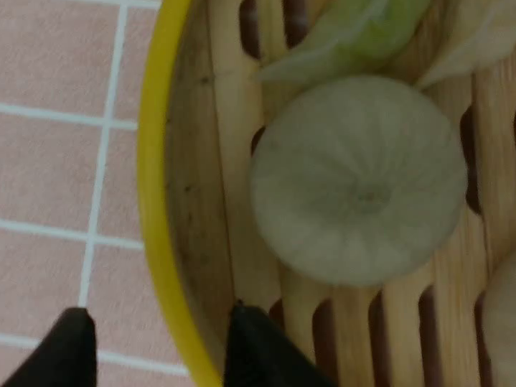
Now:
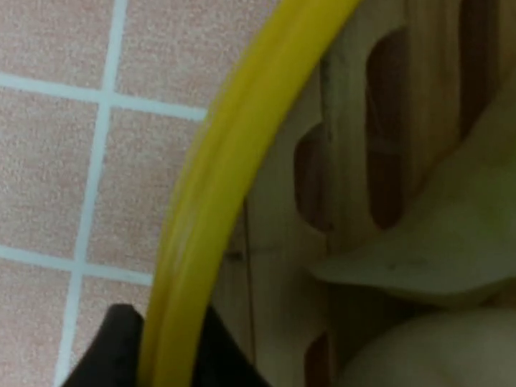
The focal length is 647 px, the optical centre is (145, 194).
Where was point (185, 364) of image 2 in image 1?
on the gripper
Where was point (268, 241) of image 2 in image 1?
[231, 68]
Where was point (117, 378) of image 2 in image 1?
on the gripper
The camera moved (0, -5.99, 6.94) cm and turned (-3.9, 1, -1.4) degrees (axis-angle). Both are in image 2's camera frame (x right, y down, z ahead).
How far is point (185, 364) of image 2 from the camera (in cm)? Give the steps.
Same point in image 1: it moves with the camera, so can't triangulate
Depth by eye ≈ 7.9 cm
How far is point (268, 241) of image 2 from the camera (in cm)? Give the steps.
Same point in image 1: (231, 68)
Lens distortion: small
With the camera's turn undone = (231, 68) rotated by (3.9, -1, 1.4) degrees = (224, 24)
Disparity in y = 24 - 241 = -217 px
Pixels from centre = 24 - 194 = -170 px
Depth = (focal length × move down - pixels from centre × move ahead) / disparity = (647 × (-5.99) - (-170) × 6.94) / (-217) = (-3875.53 - (-1179.8)) / (-217) = -2695.73 / (-217) = 12.4 cm
